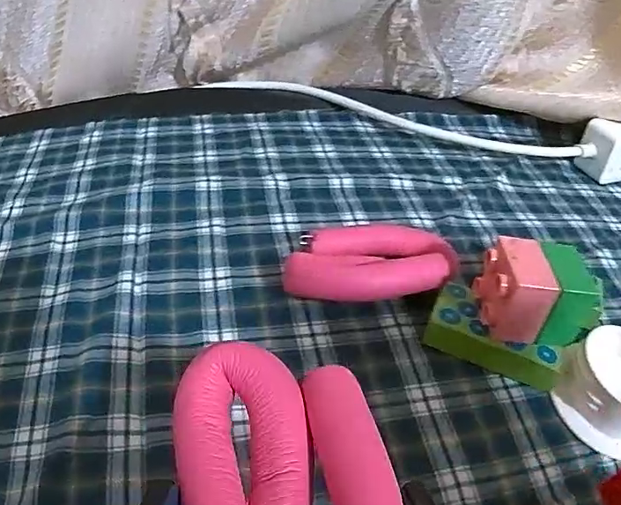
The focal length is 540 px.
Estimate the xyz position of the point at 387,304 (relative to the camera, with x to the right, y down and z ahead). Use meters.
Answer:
(0.035, 0.023, 0.244)

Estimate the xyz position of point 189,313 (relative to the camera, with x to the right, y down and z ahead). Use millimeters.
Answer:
(-51, 25, 227)

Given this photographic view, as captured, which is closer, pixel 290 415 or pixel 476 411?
pixel 290 415

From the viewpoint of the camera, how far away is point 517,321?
0.205 m

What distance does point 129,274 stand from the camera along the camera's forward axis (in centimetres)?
24.0

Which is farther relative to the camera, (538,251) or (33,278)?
(33,278)

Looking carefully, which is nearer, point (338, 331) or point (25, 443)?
point (25, 443)

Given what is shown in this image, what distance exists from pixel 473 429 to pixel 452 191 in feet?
0.576

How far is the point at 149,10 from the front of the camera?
1.136 feet

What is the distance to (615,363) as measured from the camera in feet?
0.681

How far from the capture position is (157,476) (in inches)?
6.50

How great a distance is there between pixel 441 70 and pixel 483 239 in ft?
0.529

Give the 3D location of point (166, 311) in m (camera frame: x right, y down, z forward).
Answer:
(-0.062, 0.024, 0.226)

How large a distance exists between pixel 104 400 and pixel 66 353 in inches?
1.21

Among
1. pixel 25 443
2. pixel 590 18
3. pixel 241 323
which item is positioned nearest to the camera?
pixel 25 443

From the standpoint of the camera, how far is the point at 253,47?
0.380 metres

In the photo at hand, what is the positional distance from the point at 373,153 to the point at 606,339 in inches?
7.76

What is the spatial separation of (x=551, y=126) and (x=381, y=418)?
349mm

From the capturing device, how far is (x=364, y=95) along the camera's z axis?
0.418m

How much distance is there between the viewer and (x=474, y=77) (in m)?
0.392

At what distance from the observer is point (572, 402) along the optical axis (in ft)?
0.662

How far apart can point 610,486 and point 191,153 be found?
11.47 inches

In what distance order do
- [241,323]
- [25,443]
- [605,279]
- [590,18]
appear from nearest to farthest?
[25,443], [241,323], [605,279], [590,18]
